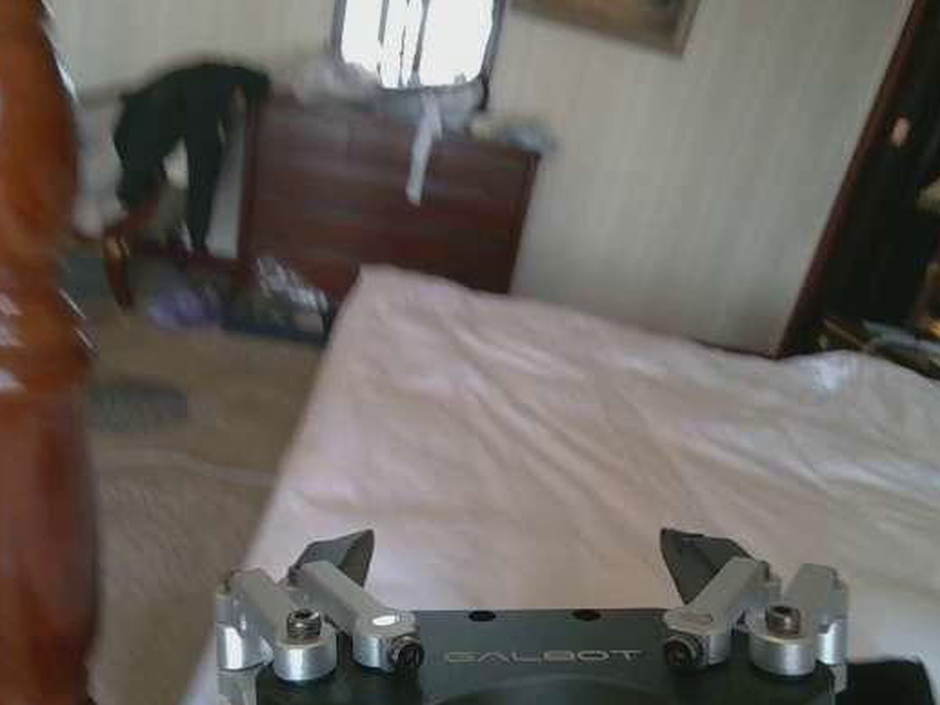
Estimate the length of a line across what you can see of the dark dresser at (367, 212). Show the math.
Actual span ≈ 113.7 cm
Edge pixels: (245, 185), (516, 245)
Span in pixels = sqrt((516 - 245)^2 + (245 - 185)^2) = 278 px
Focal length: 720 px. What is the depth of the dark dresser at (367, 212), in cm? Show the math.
Depth = focal length * actual span / span in pixels = 720 * 113.7 / 278 = 294.5 cm
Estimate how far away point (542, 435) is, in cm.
101.6
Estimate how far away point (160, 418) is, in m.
2.06
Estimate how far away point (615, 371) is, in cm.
136.6
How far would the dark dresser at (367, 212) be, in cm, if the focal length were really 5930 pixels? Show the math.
Depth = focal length * actual span / span in pixels = 5930 * 113.7 / 278 = 2425.3 cm
